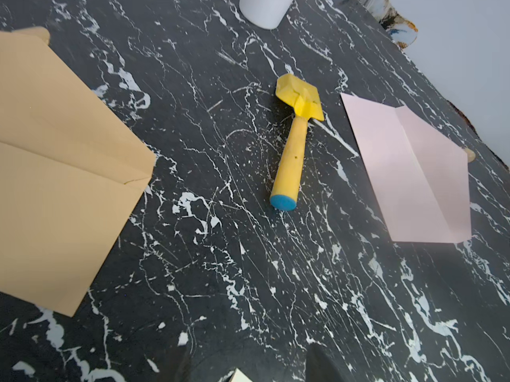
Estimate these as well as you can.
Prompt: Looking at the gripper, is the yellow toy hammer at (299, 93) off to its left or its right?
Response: Right.

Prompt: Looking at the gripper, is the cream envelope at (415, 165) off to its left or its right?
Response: Right.

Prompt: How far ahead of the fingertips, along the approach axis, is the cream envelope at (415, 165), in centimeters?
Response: The cream envelope at (415, 165): 30.0 centimeters.

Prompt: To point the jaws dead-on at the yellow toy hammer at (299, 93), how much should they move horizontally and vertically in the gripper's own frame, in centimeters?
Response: Move 5.6 centimeters right and 5.9 centimeters up.

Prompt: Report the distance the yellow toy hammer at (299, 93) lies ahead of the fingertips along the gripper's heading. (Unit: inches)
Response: About 10.4 inches, forward only.

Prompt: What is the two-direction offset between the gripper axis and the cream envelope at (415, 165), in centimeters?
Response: It's 23.5 centimeters right and 3.2 centimeters down in the gripper's frame.

